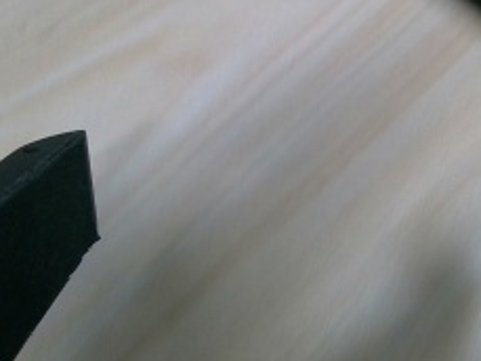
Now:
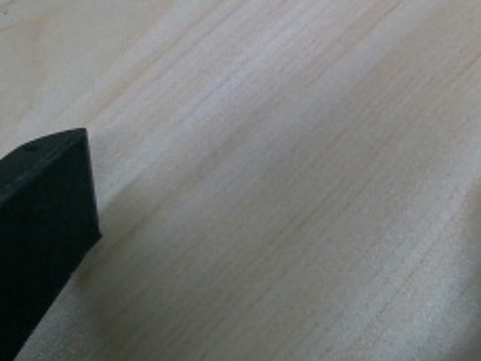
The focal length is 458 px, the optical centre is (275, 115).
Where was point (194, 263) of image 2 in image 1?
out of view
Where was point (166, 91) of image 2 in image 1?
[145, 221]
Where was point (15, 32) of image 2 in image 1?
[2, 149]
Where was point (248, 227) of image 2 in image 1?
out of view
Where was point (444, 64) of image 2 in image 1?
[417, 201]
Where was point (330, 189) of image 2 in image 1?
[296, 336]
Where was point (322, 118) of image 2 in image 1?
[293, 257]
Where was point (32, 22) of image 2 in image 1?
[19, 137]
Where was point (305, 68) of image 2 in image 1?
[281, 201]
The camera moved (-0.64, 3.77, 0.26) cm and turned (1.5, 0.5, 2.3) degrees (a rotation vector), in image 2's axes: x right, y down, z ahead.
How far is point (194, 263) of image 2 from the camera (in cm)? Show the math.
Same point in image 1: out of view, so can't triangulate
Estimated depth ≈ 9.6 cm
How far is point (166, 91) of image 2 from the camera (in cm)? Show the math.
Same point in image 1: (145, 221)
Lens distortion: small
Without the rotation = (145, 221) rotated by (-1.5, -0.5, -2.3) degrees = (144, 239)
Parallax in y = 239 − 91 = 148 px
Pixels from centre = 239 − 115 = 124 px
Depth = (focal length × move down − pixels from centre × move ahead) / parallax = (458 × 3.77 − 124 × 0.26) / 148 = (1726.66 − 32.24) / 148 = 1694.42 / 148 = 11.4 cm
